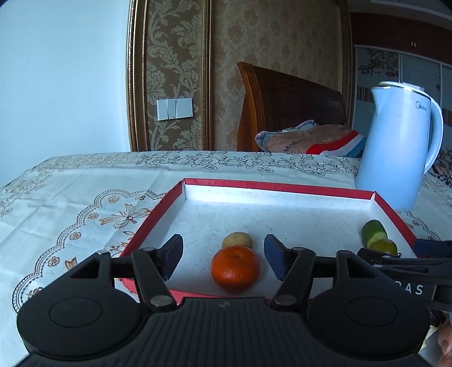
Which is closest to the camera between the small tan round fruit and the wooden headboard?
The small tan round fruit
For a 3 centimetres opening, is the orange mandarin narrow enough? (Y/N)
N
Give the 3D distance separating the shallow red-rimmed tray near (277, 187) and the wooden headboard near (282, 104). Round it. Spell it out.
One hundred fifteen centimetres
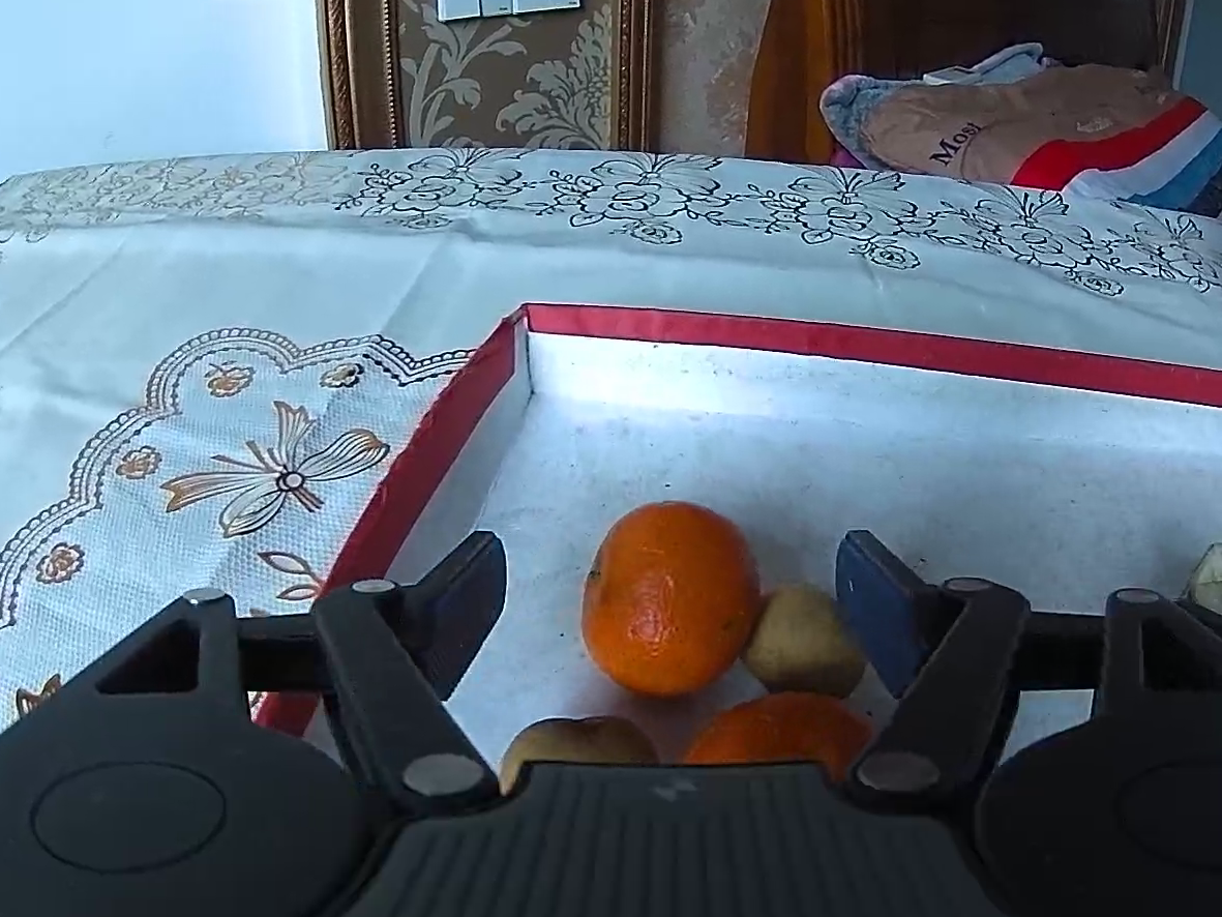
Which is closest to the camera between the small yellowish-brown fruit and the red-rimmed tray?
The small yellowish-brown fruit
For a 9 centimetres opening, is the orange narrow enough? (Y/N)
Y
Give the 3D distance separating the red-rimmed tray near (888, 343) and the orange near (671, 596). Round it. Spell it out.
Thirteen centimetres
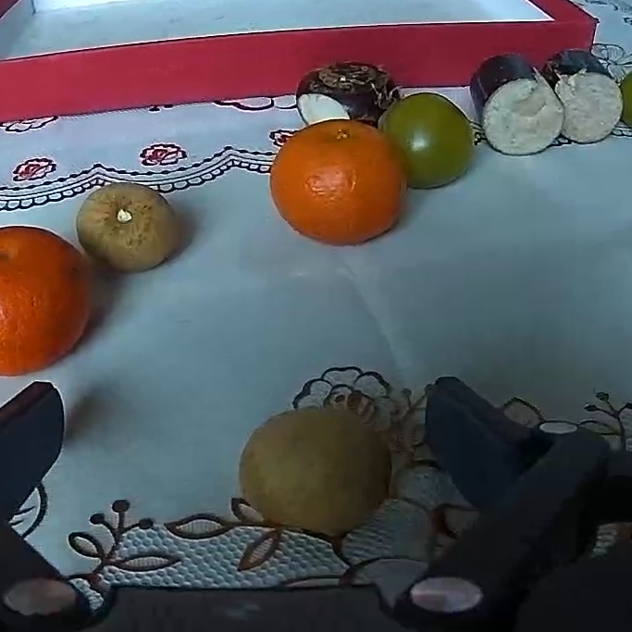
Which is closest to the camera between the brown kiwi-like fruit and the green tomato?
The brown kiwi-like fruit
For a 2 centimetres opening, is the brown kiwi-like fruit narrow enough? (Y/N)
N
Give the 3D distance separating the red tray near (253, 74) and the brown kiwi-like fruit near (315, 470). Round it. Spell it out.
Twenty-one centimetres
